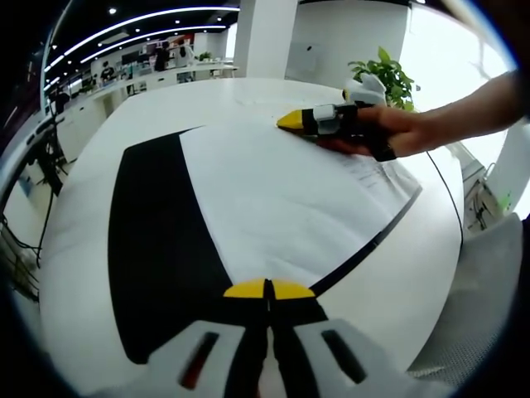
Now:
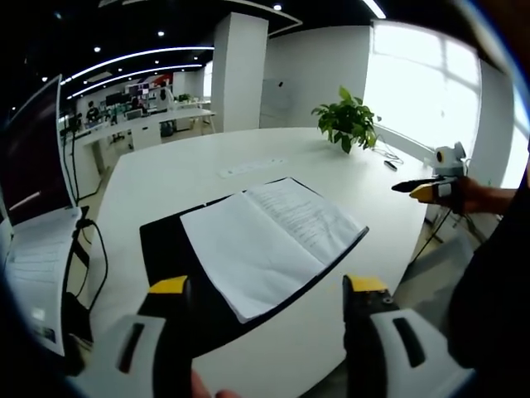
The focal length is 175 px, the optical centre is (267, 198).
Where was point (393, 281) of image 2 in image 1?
[453, 257]
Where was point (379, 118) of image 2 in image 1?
[418, 88]
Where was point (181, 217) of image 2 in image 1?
[181, 136]
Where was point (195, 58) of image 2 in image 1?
[219, 19]
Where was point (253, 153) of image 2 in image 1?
[281, 93]
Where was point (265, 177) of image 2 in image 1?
hidden
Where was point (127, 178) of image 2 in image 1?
[130, 111]
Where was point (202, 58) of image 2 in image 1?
[226, 19]
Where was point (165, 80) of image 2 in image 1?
[185, 40]
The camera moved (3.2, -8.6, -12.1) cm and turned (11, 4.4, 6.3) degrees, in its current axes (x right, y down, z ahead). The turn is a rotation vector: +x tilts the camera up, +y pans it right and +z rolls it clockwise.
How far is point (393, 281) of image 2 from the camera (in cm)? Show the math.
Match in image 1: (453, 257)
Lens distortion: too large to triangulate
Depth ≈ 26.6 cm
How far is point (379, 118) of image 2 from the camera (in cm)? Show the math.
Match in image 1: (418, 88)
Lens distortion: too large to triangulate
Depth ≈ 78.7 cm
